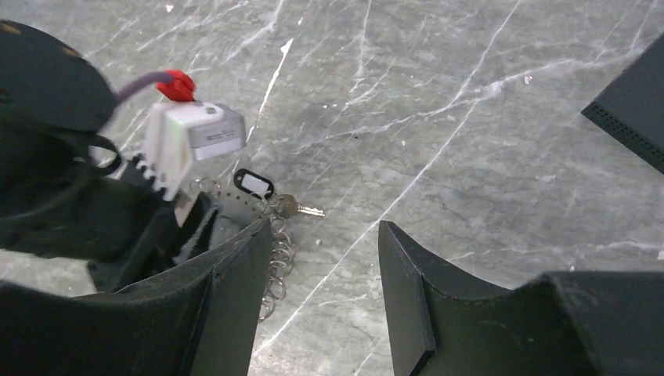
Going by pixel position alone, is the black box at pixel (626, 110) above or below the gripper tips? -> above
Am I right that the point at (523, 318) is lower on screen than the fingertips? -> yes
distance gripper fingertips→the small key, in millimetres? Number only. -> 203
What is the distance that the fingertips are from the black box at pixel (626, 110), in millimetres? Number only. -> 311
